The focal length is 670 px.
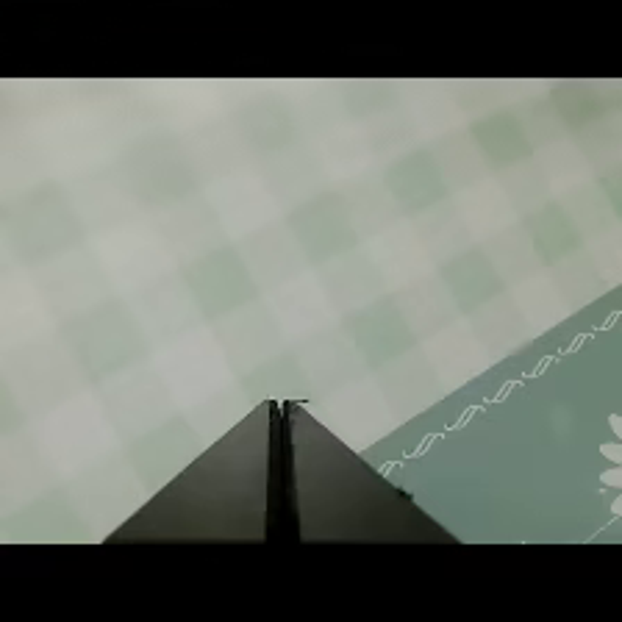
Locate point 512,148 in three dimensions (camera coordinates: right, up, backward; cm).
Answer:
(15.7, 12.3, -47.2)

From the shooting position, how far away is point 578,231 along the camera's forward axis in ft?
1.56

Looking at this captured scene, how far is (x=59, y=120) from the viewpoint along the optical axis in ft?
1.27

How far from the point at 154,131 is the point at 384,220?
0.509 ft

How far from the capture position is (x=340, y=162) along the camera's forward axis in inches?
17.07

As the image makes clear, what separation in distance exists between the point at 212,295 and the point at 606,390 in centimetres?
28.0

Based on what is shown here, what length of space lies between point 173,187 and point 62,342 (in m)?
0.11

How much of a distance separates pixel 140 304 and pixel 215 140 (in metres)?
0.11

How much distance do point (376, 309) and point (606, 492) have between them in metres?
0.20

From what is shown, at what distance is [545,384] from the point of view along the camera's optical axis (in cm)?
44.9

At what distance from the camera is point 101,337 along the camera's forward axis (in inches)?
14.85

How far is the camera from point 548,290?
1.511 ft

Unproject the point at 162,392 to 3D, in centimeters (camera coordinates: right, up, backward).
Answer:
(-7.3, -4.1, -38.1)

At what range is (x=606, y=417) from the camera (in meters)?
0.46

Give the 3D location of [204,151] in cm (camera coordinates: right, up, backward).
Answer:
(-5.3, 10.5, -41.0)

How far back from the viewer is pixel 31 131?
38.3cm

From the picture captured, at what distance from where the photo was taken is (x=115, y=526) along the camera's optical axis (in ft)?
1.20

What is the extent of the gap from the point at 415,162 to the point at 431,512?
22.8cm
